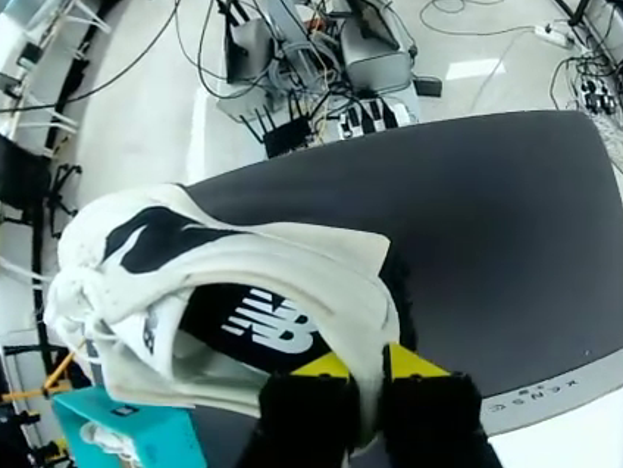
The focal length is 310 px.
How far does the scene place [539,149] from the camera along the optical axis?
0.349 m

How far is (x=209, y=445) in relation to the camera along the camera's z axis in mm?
471

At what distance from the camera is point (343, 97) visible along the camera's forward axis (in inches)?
45.47

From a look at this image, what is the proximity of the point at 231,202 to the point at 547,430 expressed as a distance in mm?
556

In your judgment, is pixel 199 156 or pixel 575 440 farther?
pixel 199 156

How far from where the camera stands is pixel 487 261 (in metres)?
0.360

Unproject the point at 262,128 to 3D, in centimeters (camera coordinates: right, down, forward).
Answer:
(-22.2, -44.6, 126.9)

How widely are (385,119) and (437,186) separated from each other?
0.755 m

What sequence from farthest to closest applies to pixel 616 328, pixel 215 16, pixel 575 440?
pixel 215 16 > pixel 616 328 > pixel 575 440

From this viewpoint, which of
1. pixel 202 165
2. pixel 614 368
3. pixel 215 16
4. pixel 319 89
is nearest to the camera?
pixel 614 368

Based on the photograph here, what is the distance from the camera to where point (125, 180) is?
1.802 m

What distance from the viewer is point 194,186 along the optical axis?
54.5 cm

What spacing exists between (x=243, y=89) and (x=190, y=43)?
1325 millimetres

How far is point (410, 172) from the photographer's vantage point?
412 millimetres

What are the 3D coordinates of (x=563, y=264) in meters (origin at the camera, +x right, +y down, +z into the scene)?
(0.340, 0.043, 0.319)

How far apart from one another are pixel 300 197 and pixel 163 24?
2797 millimetres

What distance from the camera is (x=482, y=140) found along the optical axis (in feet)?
1.252

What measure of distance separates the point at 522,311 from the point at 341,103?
3.429ft

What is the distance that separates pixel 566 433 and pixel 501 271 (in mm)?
238

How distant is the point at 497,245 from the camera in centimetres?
35.8

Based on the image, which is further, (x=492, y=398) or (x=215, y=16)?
(x=215, y=16)

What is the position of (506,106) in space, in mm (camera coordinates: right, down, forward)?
(803, -553, 1044)

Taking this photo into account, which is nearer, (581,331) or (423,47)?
(581,331)
